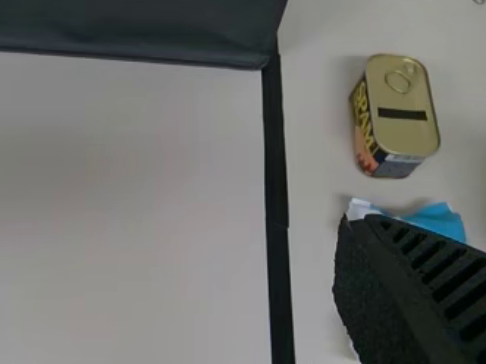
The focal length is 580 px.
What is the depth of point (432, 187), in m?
0.50
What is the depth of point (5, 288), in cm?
43.5
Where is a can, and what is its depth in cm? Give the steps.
Position in the image: (392, 102)
Edge pixels: (388, 55), (400, 176)
Size in the image = √((400 − 388)² + (176 − 55)²) = 122 px
Real size ≈ 10.6 cm
Depth = focal length × real size / size in the image = 580 × 10.6 / 122 = 50.4 cm
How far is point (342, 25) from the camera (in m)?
0.56
